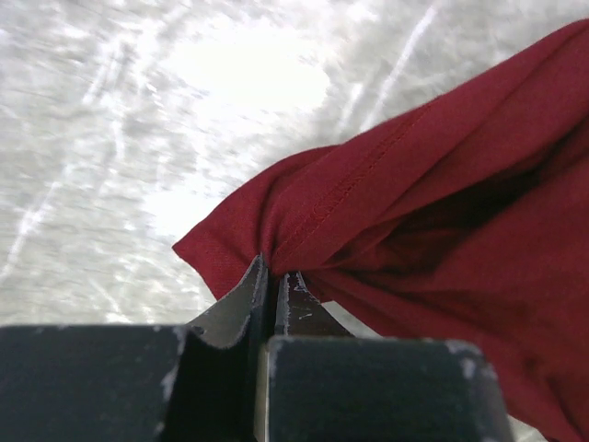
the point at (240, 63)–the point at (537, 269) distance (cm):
18.5
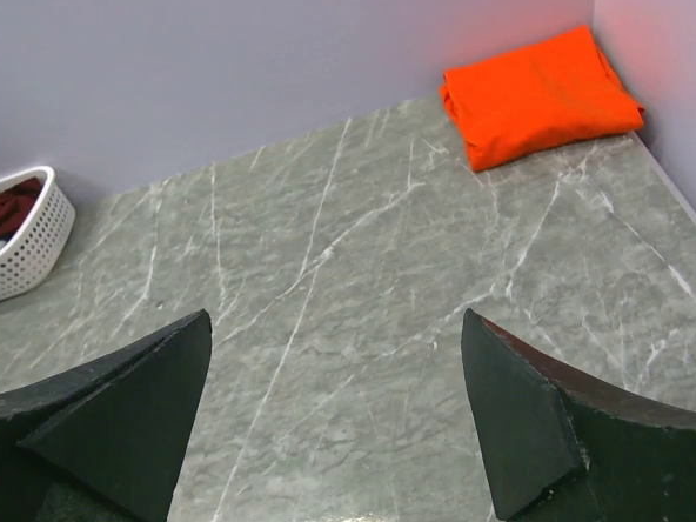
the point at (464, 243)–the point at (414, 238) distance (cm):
5.9
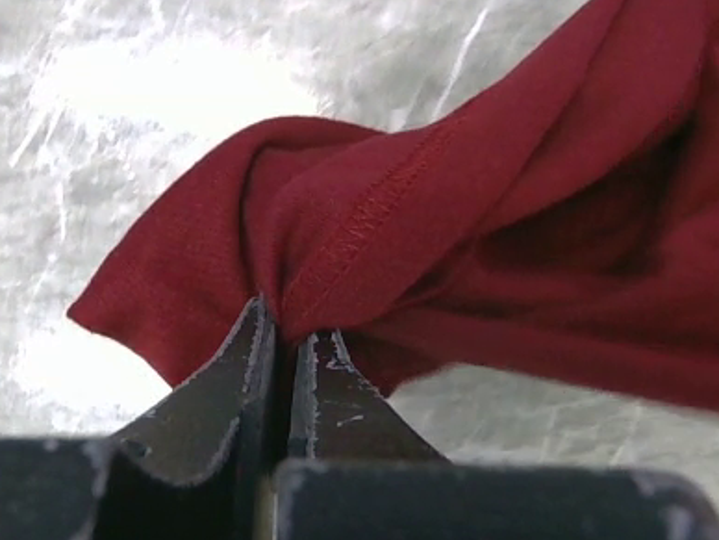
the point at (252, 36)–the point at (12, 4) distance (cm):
9.3
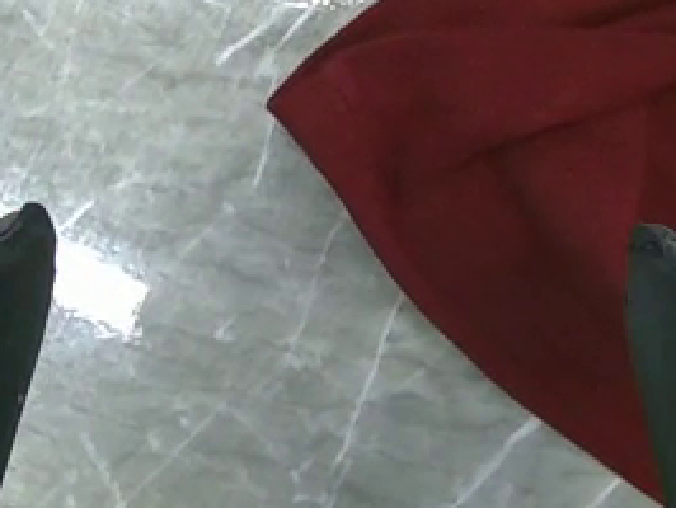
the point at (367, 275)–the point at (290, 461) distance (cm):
5.4
